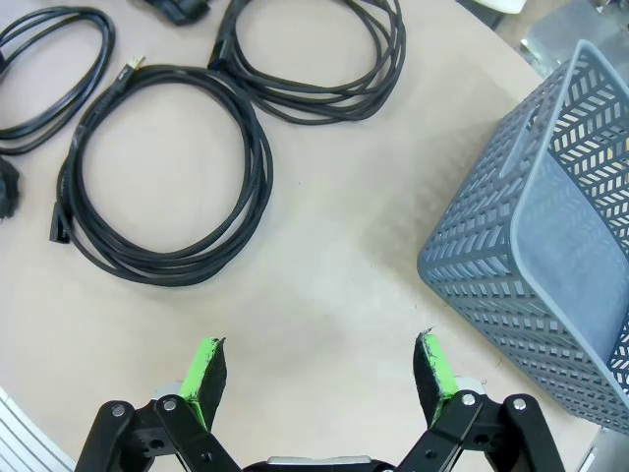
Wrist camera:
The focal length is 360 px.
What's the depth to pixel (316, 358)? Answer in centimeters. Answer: approximately 24.7 cm
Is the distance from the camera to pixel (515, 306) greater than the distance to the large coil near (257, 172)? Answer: no
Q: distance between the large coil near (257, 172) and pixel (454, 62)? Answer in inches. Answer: approximately 9.2 in
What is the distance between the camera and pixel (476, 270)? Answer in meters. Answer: approximately 0.185 m
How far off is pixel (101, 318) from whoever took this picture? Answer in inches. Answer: approximately 8.8 in
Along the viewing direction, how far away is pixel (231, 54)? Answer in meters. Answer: approximately 0.255 m
